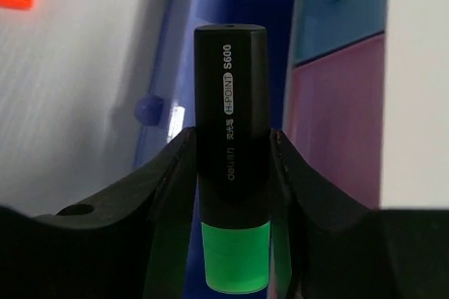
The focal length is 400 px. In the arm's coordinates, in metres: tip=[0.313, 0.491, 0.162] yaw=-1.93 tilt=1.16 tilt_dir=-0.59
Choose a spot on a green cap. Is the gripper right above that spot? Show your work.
Green cap: pixel (235, 252)
Where the gripper would land: (233, 138)
Error right in the image ≈ 0.000 m
Error up in the image ≈ -0.040 m
Image right, in the arm's axes = (cos(yaw), sin(yaw)) = (cos(-1.93), sin(-1.93)) = (-0.352, -0.936)
Image up, in the arm's axes = (-sin(yaw), cos(yaw)) = (0.936, -0.352)
Move = error right · image right + error up · image up = 0.000 · (-0.352, -0.936) + (-0.040) · (0.936, -0.352) = (-0.037, 0.014) m
Goal = tip + move = (0.313, 0.491) + (-0.037, 0.014) = (0.276, 0.505) m
Length of the move = √((-0.037)² + 0.014²) = 0.040 m
Lined up (within 0.02 m)? 0.040 ≥ 0.02, so no
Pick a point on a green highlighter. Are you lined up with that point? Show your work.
Green highlighter: pixel (231, 53)
Where the gripper would land: (233, 138)
Error right in the image ≈ -0.013 m
Error up in the image ≈ 0.025 m
Image right, in the arm's axes = (cos(yaw), sin(yaw)) = (cos(-1.93), sin(-1.93)) = (-0.352, -0.936)
Image up, in the arm's axes = (-sin(yaw), cos(yaw)) = (0.936, -0.352)
Move = error right · image right + error up · image up = -0.013 · (-0.352, -0.936) + 0.025 · (0.936, -0.352) = (0.028, 0.003) m
Goal = tip + move = (0.313, 0.491) + (0.028, 0.003) = (0.341, 0.494) m
Length of the move = √(0.028² + 0.003²) = 0.028 m
Lined up (within 0.02 m)? 0.028 ≥ 0.02, so no
